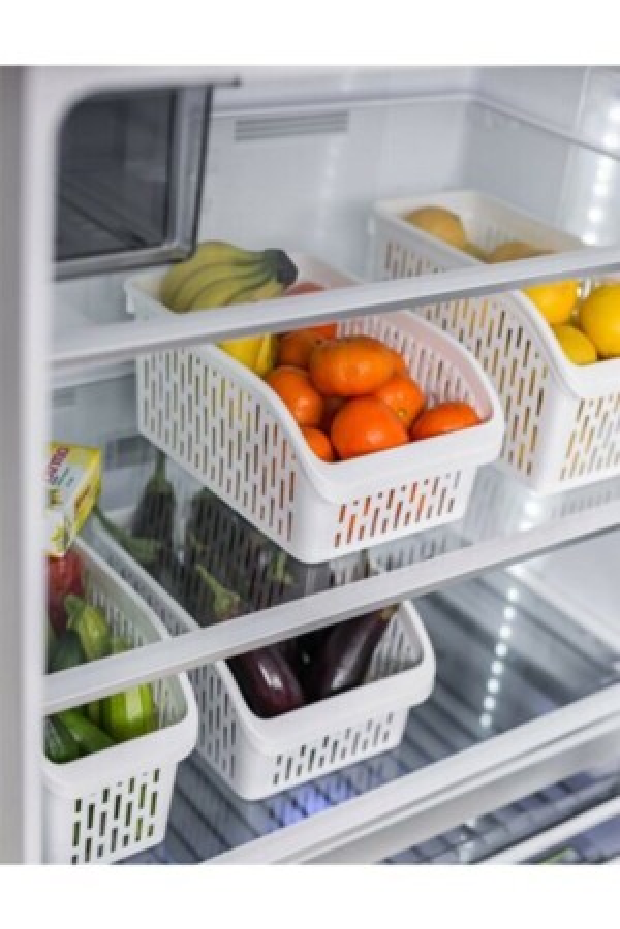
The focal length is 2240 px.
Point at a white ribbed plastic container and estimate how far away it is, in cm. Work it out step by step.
Location: (280, 455)
Edge pixels: (139, 401), (490, 459)
Apparent span = sqrt((490 - 139)**2 + (459 - 401)**2) = 356 px
Real span ~ 27.0 cm
Distance from the camera = focal length * real span / apparent span = 2240 * 27.0 / 356 = 169.9 cm
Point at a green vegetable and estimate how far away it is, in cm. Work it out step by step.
Location: (129, 707)
Edge pixels: (120, 638), (131, 738)
Apparent span = sqrt((131 - 120)**2 + (738 - 638)**2) = 101 px
Real span ~ 7.6 cm
Distance from the camera = focal length * real span / apparent span = 2240 * 7.6 / 101 = 168.6 cm
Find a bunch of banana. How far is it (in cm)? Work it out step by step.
Location: (232, 287)
Edge pixels: (189, 259), (275, 341)
Apparent span = sqrt((275 - 189)**2 + (341 - 259)**2) = 119 px
Real span ~ 8.9 cm
Distance from the camera = focal length * real span / apparent span = 2240 * 8.9 / 119 = 167.5 cm
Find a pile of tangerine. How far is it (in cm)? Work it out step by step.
Location: (356, 395)
Edge pixels: (275, 364), (476, 424)
Apparent span = sqrt((476 - 275)**2 + (424 - 364)**2) = 210 px
Real span ~ 15.9 cm
Distance from the camera = focal length * real span / apparent span = 2240 * 15.9 / 210 = 169.6 cm
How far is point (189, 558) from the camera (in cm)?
180.0
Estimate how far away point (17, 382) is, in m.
1.397
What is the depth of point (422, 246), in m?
1.875
